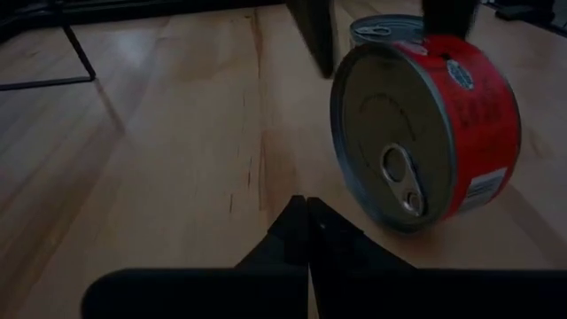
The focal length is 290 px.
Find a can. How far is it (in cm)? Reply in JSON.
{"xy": [426, 114], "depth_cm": 9.3}
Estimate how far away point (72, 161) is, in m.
0.205
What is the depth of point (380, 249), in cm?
6.7
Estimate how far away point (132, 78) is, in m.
0.305
